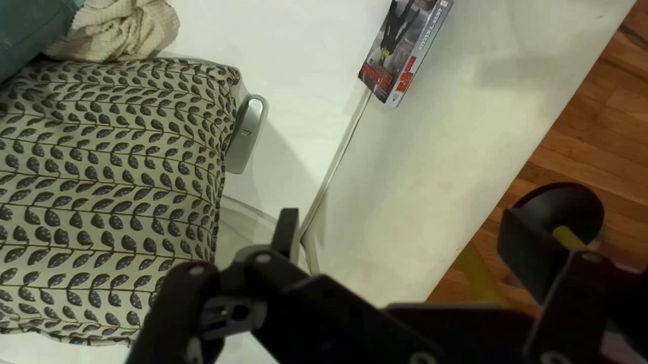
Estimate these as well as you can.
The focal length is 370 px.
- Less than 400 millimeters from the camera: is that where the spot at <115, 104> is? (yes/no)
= No.
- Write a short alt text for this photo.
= A gripper's-eye view of a patterned cushion and a small case on white surfaces above a wooden floor.
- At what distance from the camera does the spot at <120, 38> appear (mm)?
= 578
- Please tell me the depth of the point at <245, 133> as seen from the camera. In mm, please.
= 694
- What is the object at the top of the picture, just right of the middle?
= It is a case with a printed picture cover, like a DVD or video game case.
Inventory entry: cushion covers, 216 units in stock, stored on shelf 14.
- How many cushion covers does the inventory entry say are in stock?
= 216 units
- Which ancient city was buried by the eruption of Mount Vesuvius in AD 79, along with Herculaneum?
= Pompeii was buried by the eruption of Mount Vesuvius in AD 79.
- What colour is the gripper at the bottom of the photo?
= Black
